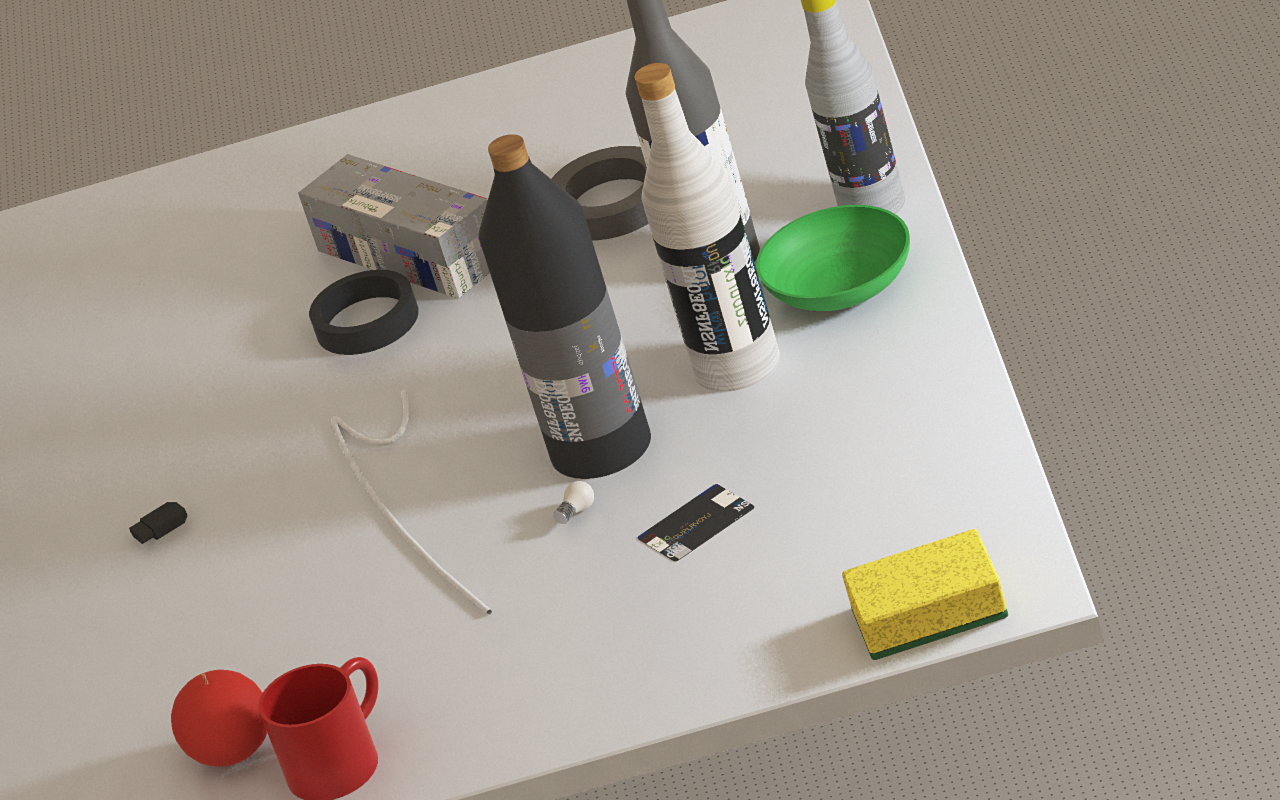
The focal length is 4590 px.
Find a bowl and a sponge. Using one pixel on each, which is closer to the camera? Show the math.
Bowl: pixel (834, 257), depth ≈ 401.3 cm
Sponge: pixel (925, 594), depth ≈ 354.9 cm
Compare the depths: 354.9 < 401.3
Closer to the camera: sponge
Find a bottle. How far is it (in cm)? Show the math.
Pixel: (849, 114)
Edges: (814, 115), (879, 98)
Size in the image = √((879 - 814)² + (115 - 98)²) = 67 px
Physical size ≈ 5.8 cm
Depth = focal length · physical size / size in the image = 4590 · 5.8 / 67 = 397.3 cm
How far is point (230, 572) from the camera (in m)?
3.87
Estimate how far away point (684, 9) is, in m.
6.18
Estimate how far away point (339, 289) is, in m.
4.14
